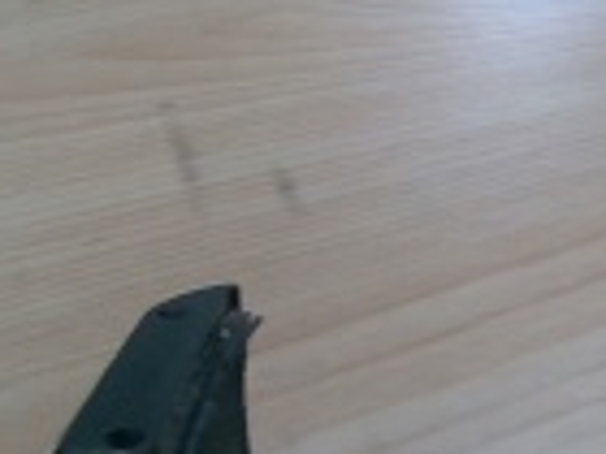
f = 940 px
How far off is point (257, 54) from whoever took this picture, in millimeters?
Depth: 276 mm.

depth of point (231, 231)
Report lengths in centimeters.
23.0 cm or so.

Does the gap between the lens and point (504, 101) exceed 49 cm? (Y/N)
N.

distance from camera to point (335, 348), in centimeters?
That's 20.3 cm.

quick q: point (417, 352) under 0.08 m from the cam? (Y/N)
N.

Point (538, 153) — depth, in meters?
I'd estimate 0.242 m.

